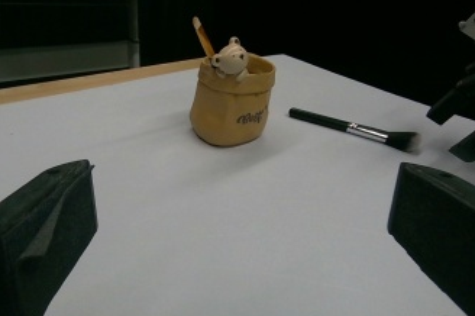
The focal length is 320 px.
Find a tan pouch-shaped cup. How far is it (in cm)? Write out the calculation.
Location: (233, 103)
Edge pixels: (230, 145), (234, 37)
Size in pixels = sqrt((234 - 230)^2 + (145 - 37)^2) = 108 px
Actual size: about 10.5 cm
Depth = focal length * actual size / size in pixels = 320 * 10.5 / 108 = 31.1 cm
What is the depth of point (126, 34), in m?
1.737
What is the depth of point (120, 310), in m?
0.174
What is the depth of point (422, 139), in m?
0.395
